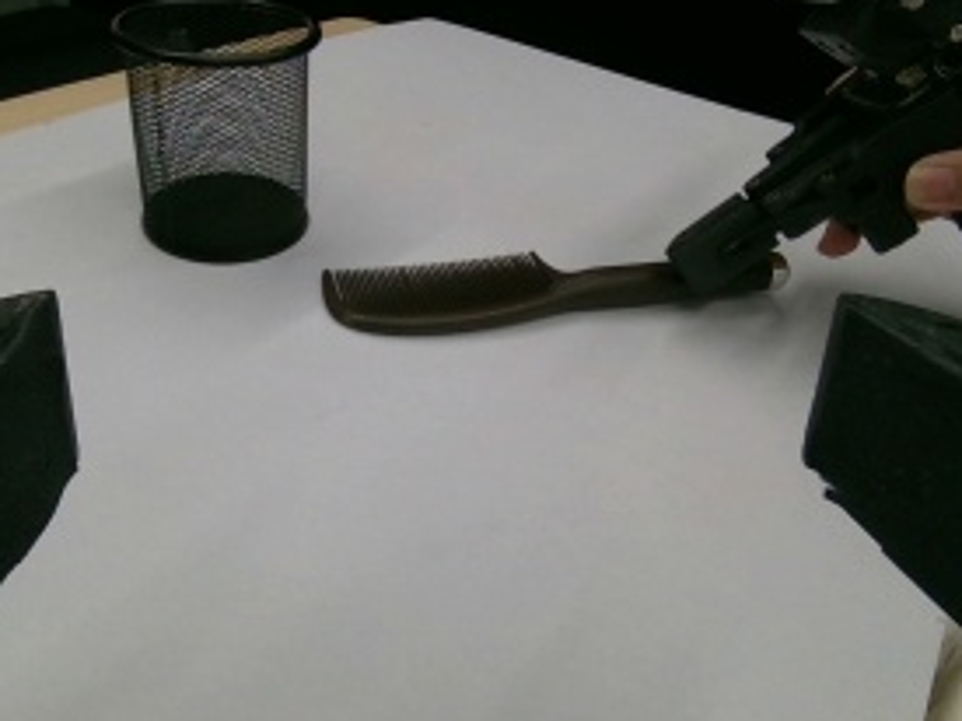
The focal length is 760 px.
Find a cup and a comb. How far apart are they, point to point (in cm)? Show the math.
Cup: at (236, 152), depth ≈ 32.9 cm
Comb: at (456, 295), depth ≈ 34.2 cm
Difference across the image ≈ 11.4 cm
Depth difference = 34.2 - 32.9 = 1.3 cm
Total distance = sqrt(difference across the image^2 + depth difference^2) = sqrt(11.4^2 + 1.3^2) = 11.5 cm
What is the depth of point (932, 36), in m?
0.27
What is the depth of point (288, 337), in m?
0.32
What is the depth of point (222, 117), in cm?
31.8
